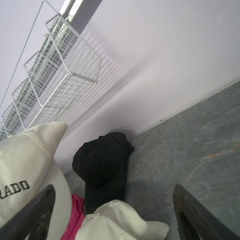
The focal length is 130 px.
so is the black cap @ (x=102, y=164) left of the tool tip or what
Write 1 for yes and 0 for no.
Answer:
1
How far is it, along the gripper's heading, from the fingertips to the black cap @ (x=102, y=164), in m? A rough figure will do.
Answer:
0.24
